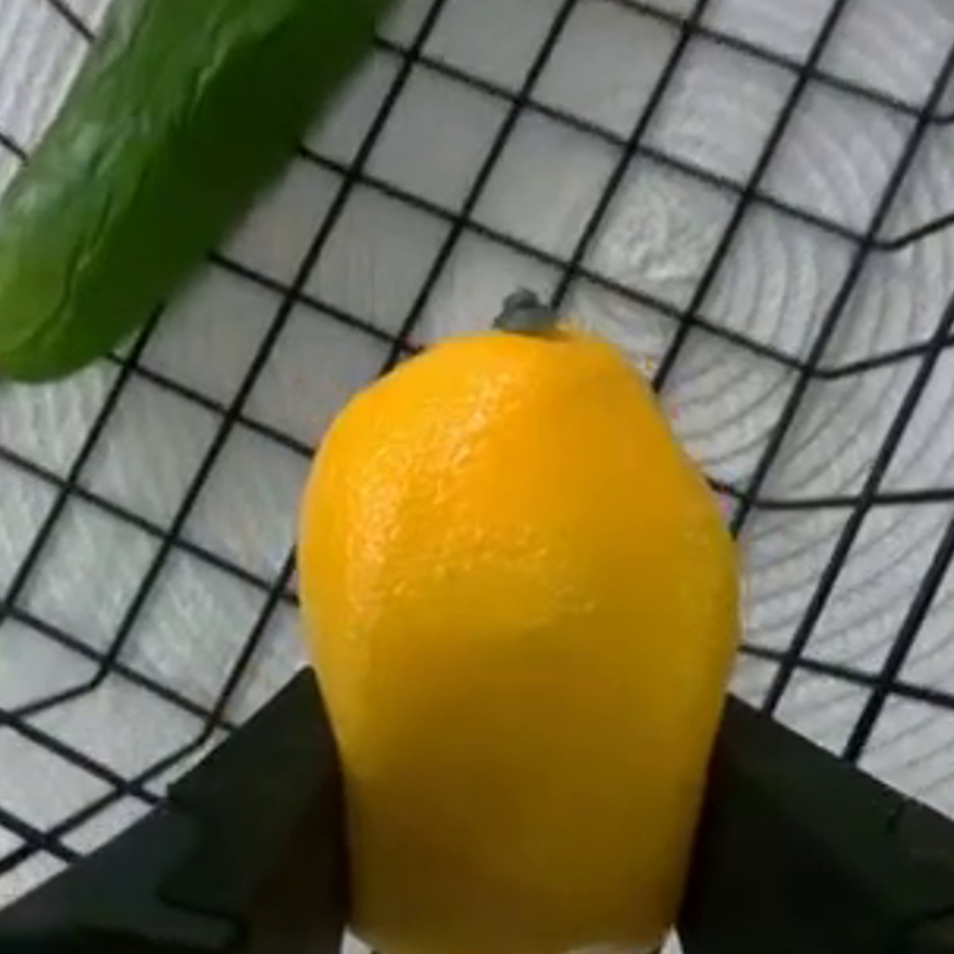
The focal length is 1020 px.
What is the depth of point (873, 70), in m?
0.209
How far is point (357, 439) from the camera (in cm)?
8.8
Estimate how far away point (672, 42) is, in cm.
21.4
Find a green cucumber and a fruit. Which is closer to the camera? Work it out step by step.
Green cucumber: at (234, 42), depth: about 18.4 cm
Fruit: at (521, 584), depth: about 8.1 cm
Comparison: 8.1 < 18.4
Answer: fruit
